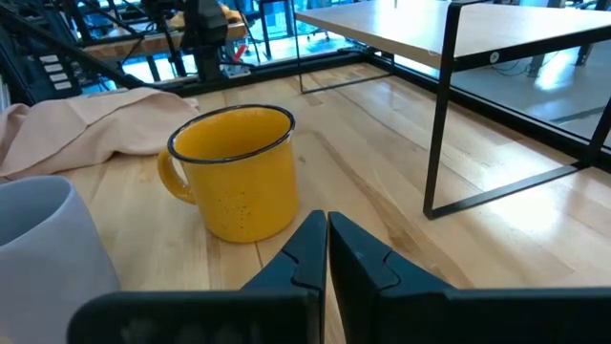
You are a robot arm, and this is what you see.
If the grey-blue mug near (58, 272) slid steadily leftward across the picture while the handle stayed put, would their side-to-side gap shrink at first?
no

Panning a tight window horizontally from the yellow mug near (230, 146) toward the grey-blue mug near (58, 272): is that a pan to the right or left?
left

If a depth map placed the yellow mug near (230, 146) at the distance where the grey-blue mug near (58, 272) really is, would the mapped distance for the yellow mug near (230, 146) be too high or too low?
too low

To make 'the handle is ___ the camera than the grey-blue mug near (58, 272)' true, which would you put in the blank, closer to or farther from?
farther from

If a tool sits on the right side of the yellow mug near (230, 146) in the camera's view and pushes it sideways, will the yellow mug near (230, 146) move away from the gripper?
yes

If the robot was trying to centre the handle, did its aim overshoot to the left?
no

